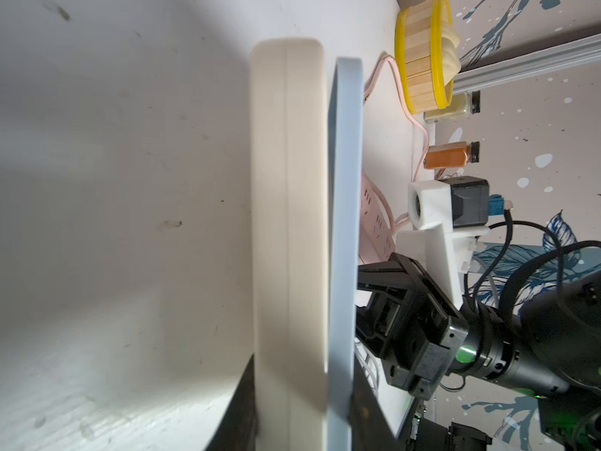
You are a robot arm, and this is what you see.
Pixel 539,30 sits fifty-nine centimetres from the camera.
From the lens, pixel 573,115 is about sixty-one centimetres away.
Between pixel 418,47 and pixel 178,403, the lens is nearest to pixel 178,403.
Pixel 576,99 lies at roughly sixty centimetres from the camera.
Seen from the camera, pixel 277,217 lies at a depth of six centimetres.
From where the picture was taken, pixel 547,179 is about sixty-four centimetres away.
